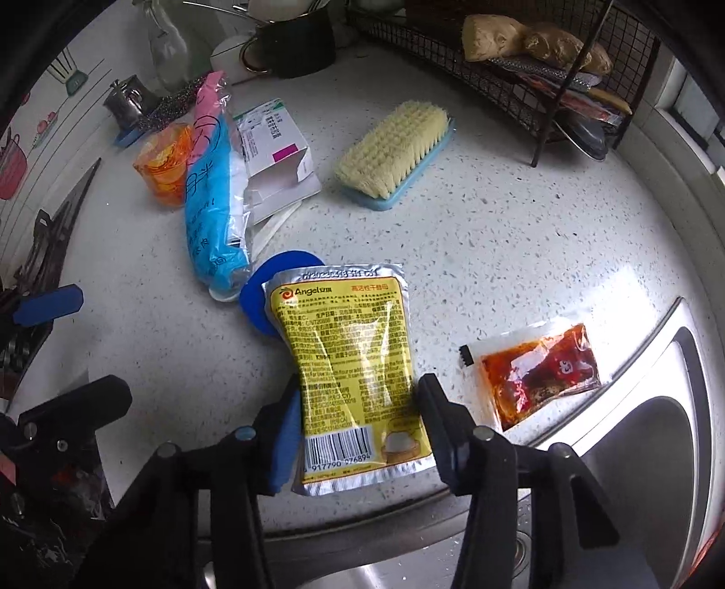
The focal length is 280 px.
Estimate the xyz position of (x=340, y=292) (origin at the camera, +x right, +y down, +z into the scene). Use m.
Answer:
(-0.010, -0.007, 0.113)

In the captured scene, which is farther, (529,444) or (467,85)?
(467,85)

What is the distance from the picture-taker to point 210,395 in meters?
0.13

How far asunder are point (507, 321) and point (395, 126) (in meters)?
0.13

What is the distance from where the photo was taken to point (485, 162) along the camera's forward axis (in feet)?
0.52

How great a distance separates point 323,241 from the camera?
151 millimetres

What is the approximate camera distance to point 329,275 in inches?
4.53

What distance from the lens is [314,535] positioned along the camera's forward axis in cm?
9.9

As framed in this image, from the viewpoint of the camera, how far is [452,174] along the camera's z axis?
157mm

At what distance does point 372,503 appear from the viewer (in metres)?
0.10

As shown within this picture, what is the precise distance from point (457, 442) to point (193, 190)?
0.18 meters

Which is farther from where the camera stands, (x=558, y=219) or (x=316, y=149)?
(x=316, y=149)

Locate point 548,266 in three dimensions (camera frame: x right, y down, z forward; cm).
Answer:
(10.6, -2.5, 13.0)

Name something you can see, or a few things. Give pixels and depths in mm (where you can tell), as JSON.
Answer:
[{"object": "wire rack", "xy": [520, 76]}, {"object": "steel sink", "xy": [656, 430]}, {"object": "scrubbing brush", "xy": [394, 153], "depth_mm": 137}, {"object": "red sauce sachet", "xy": [538, 371], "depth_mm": 112}, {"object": "speckled counter", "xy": [498, 236], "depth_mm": 139}, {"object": "blue lid", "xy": [258, 303], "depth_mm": 122}]

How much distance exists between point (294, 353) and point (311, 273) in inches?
1.37

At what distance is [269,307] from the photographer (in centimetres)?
11.0

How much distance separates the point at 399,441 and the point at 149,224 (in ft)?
0.87

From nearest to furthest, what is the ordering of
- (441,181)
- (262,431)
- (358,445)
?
(262,431) → (358,445) → (441,181)
